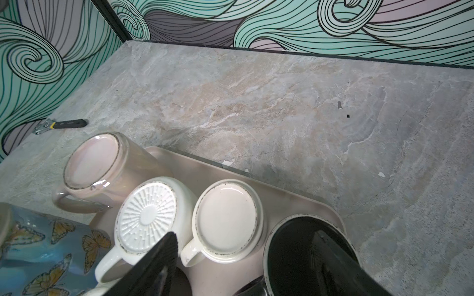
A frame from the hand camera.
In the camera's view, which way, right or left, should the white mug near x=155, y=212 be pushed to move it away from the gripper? Left
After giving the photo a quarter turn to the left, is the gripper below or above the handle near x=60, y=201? Above
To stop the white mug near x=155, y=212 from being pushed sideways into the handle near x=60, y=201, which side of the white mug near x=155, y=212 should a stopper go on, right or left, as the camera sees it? Left
